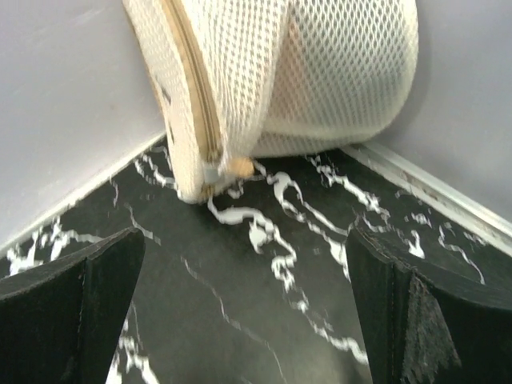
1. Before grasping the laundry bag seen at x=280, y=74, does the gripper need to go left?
No.
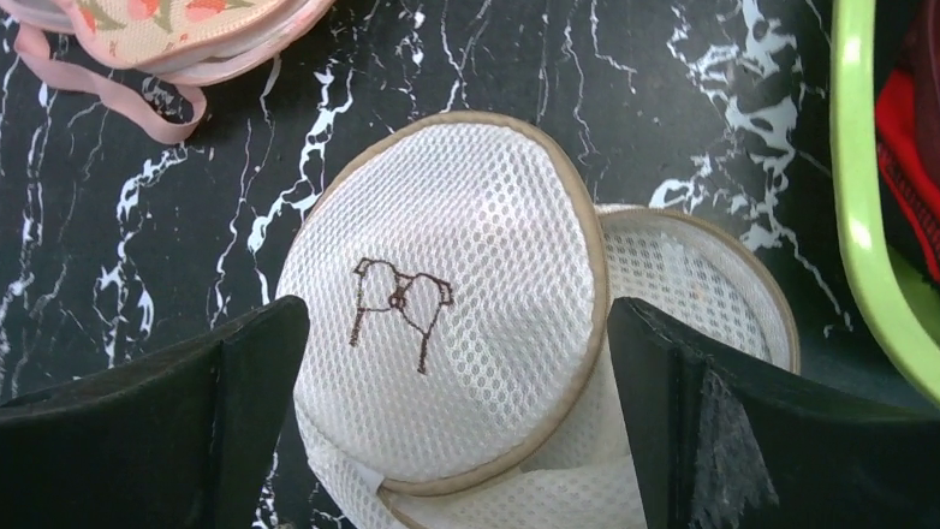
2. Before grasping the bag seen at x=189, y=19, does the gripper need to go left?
Yes.
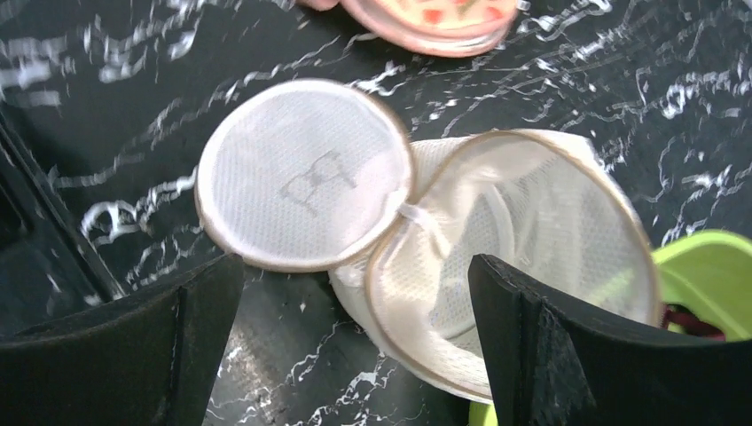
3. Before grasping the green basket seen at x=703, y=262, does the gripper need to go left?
No.
